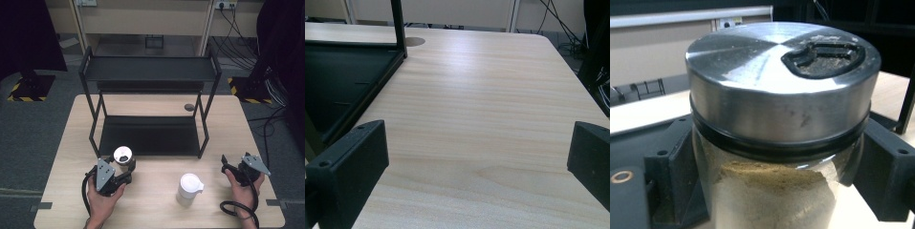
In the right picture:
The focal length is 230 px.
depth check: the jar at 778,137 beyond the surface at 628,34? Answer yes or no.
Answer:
No.
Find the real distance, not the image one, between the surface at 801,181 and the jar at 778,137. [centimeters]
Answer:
1.6 centimeters.
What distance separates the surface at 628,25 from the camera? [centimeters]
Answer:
118.4 centimeters.
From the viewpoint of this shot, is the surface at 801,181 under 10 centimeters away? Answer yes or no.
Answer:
Yes.
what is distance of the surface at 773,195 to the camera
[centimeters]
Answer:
6.1 centimeters.
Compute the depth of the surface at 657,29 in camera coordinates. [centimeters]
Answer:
127.3 centimeters.
